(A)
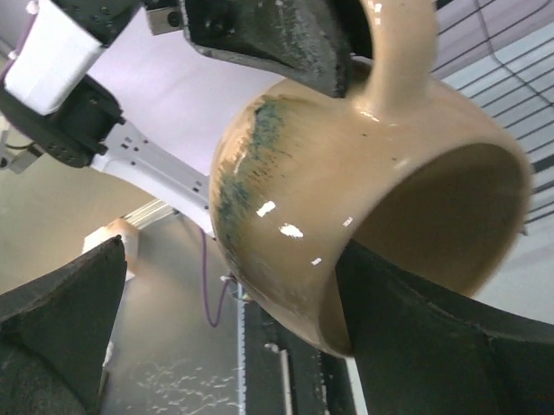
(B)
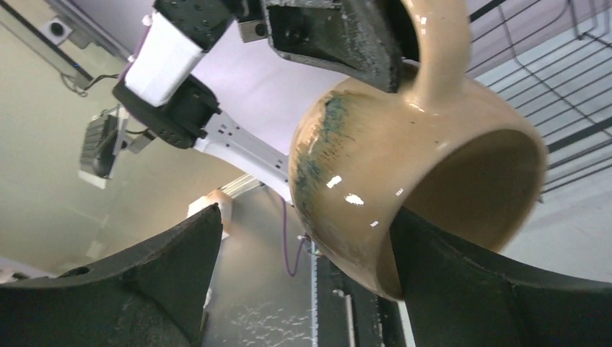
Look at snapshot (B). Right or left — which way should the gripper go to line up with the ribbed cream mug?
right

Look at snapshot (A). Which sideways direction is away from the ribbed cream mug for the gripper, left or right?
left

